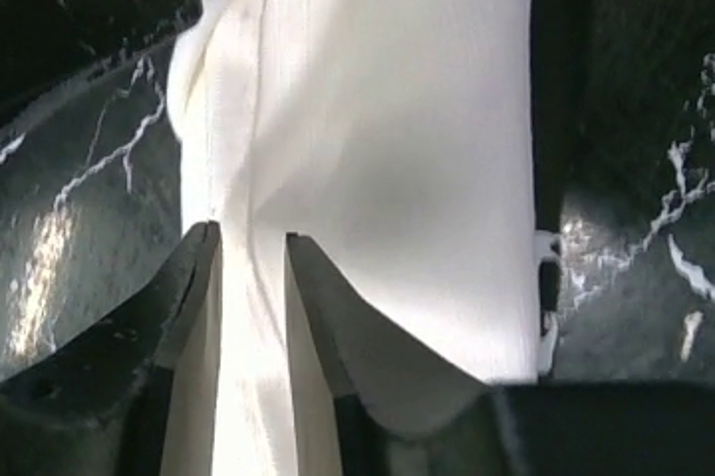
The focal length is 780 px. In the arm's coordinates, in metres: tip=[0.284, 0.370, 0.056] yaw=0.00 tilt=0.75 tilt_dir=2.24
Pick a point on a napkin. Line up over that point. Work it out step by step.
Napkin: pixel (406, 62)
Going straight down, the gripper lands at: (290, 216)
Error right in the picture ≈ 0.022 m
Error up in the picture ≈ 0.034 m
Picture right, in the arm's axes = (cos(yaw), sin(yaw)) = (cos(0.00), sin(0.00)) = (1.000, 0.000)
Picture up, in the arm's axes = (-sin(yaw), cos(yaw)) = (0.000, 1.000)
Move = error right × picture right + error up × picture up = 0.022 × (1.000, 0.000) + 0.034 × (0.000, 1.000) = (0.022, 0.034) m
New position = tip + move = (0.284, 0.370) + (0.022, 0.034) = (0.306, 0.404) m
Distance to move = √(0.022² + 0.034²) = 0.040 m
Lined up already (within 0.02 m)? 0.040 ≥ 0.02, so no
